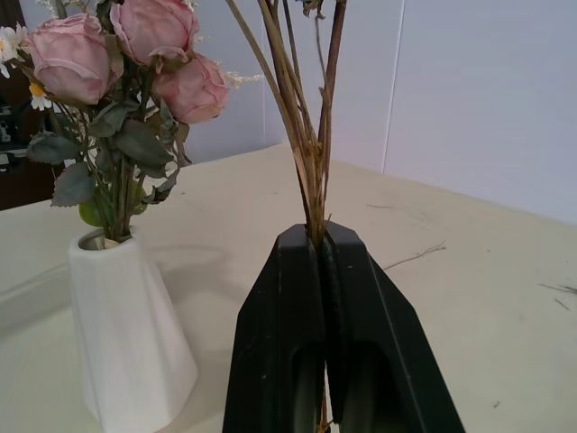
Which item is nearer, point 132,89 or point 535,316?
point 132,89

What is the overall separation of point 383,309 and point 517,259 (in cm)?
46.6

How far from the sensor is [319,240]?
87 millimetres

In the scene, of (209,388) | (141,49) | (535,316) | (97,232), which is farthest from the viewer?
(535,316)

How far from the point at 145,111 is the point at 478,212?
1.781ft

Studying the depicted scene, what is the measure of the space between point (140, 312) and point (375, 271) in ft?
0.608

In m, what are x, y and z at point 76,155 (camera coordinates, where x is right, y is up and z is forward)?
(-0.110, 0.032, 0.186)

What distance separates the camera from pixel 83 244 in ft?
0.690

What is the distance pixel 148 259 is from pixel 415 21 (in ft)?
2.012

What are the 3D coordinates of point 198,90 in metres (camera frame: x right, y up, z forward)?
(-0.045, 0.067, 0.188)

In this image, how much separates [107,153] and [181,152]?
0.040 metres

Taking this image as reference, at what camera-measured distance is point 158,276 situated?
0.232 meters

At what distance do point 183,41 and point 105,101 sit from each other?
0.051m

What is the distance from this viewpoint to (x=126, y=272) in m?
0.206

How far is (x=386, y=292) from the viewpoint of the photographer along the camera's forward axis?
0.067 meters

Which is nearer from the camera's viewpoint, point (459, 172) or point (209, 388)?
point (209, 388)

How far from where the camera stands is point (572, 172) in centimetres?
50.7

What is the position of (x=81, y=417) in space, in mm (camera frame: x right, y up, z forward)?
(-144, -144, 251)

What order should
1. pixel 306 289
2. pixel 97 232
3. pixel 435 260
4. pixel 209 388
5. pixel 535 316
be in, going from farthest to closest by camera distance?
pixel 435 260 → pixel 535 316 → pixel 209 388 → pixel 97 232 → pixel 306 289

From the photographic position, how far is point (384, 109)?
698mm

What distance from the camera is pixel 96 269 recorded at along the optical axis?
19.7 centimetres

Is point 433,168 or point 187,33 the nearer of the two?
point 187,33

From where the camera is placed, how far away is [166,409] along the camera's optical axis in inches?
9.29
